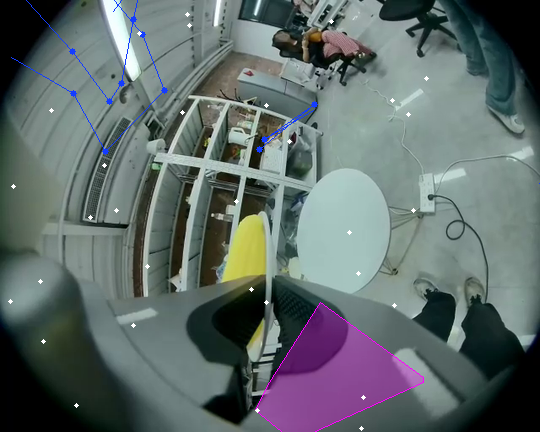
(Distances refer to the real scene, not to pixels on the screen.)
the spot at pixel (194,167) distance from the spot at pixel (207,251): 1.2 m
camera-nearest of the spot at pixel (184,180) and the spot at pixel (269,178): the spot at pixel (269,178)
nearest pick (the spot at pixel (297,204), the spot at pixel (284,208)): the spot at pixel (297,204)
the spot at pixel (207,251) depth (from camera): 1.6 m
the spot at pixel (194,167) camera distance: 1.7 m
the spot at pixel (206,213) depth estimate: 1.6 m
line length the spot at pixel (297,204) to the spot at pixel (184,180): 1.6 m
